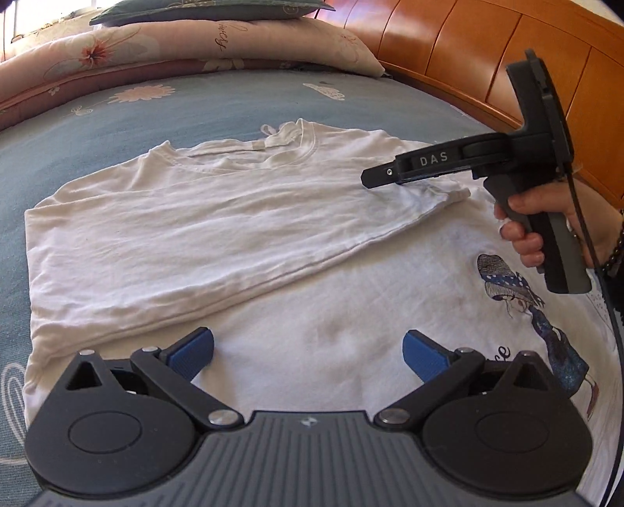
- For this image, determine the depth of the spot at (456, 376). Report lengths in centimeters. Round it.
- 8 cm
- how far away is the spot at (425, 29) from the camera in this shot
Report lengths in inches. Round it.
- 29 in
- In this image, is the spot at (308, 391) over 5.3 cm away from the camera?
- yes
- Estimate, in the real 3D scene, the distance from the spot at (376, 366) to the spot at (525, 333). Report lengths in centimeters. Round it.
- 14 cm
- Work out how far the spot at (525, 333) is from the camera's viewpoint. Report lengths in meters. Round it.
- 0.18 m
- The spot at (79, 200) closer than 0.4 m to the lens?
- yes
